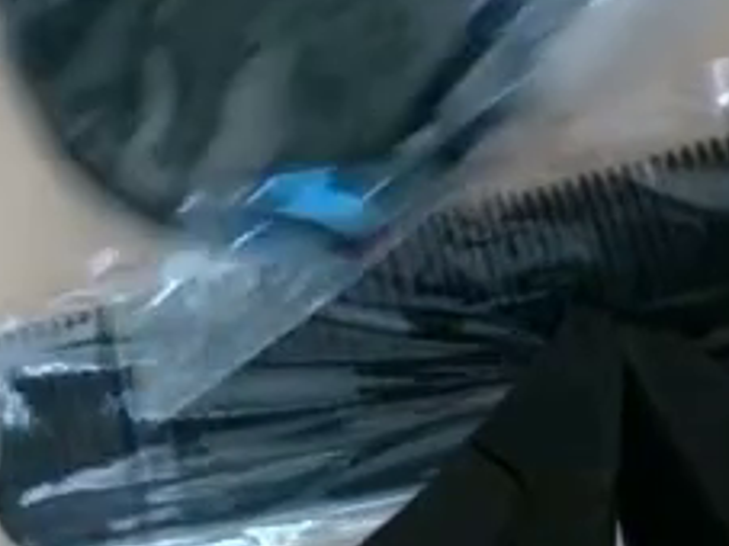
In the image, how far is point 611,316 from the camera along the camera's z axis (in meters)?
0.105

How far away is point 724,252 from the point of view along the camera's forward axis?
0.318 feet

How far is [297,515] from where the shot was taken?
0.117 m

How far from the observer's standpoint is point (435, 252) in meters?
0.107

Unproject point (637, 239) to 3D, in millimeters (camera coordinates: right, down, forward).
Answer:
(27, -3, 100)

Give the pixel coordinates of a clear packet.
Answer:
(550,319)

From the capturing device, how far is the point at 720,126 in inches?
3.79

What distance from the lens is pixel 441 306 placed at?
0.108 meters

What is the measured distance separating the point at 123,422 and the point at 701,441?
0.070 metres

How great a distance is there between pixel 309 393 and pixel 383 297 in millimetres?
13

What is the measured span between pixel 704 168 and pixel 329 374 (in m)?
0.044

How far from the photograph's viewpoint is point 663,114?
9.9cm

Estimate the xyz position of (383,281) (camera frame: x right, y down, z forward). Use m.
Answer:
(0.002, 0.001, 0.110)

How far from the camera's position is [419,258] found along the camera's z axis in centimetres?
10.8
